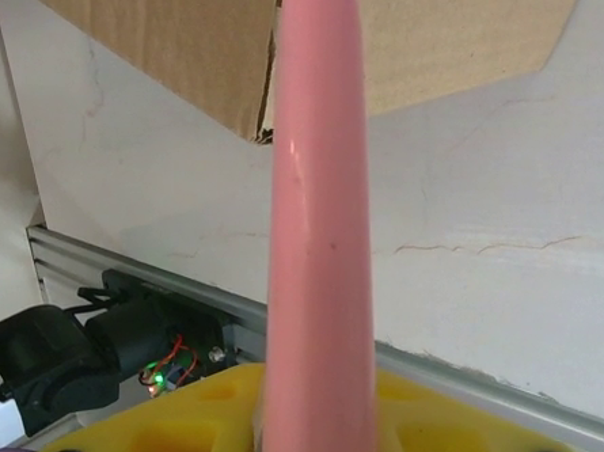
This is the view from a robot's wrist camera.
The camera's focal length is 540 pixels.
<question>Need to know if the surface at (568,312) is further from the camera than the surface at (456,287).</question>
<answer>nope</answer>
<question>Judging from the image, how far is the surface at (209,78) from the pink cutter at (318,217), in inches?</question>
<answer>~2.5 inches</answer>
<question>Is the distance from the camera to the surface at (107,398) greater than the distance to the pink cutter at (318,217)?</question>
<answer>yep</answer>
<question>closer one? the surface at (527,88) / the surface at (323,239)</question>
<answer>the surface at (323,239)</answer>
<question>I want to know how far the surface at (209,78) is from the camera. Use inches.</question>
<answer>~4.4 inches</answer>
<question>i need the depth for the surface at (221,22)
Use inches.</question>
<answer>~4.1 inches</answer>
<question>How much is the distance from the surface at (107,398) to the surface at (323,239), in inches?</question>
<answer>~16.9 inches</answer>
